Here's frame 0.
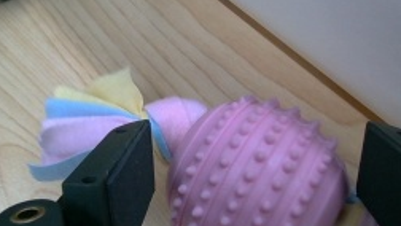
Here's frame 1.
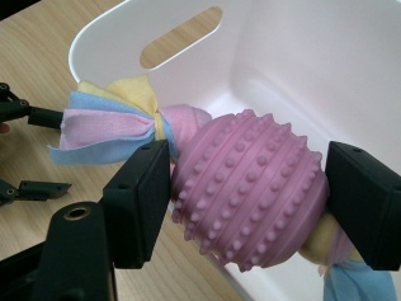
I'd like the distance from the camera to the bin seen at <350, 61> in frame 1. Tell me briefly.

Maybe 212 mm.

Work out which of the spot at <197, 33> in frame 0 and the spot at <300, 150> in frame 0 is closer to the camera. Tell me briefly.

The spot at <300, 150> in frame 0, I think.

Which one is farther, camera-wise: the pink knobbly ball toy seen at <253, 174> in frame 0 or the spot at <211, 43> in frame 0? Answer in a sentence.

It's the spot at <211, 43> in frame 0.

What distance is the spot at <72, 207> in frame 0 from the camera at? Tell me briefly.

69 mm from the camera.

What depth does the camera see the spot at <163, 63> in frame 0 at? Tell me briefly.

176 mm, roughly.

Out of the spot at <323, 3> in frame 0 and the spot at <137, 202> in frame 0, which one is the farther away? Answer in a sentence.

The spot at <323, 3> in frame 0 lies farther out.

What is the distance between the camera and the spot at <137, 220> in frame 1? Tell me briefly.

Estimated at 72 mm.

